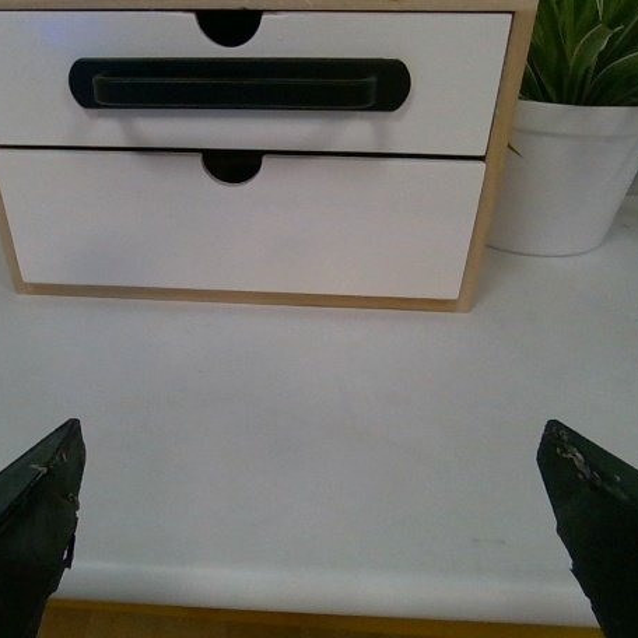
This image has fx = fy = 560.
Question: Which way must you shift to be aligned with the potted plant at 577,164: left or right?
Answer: right

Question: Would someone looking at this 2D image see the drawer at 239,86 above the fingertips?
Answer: yes

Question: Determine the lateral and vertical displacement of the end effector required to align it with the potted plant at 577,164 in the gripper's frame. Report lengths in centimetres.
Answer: 24.5 right, then 5.0 down

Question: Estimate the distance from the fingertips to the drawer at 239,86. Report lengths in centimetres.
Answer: 26.3

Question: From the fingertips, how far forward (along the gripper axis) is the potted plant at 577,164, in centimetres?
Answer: 36.1

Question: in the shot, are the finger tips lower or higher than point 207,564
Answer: higher

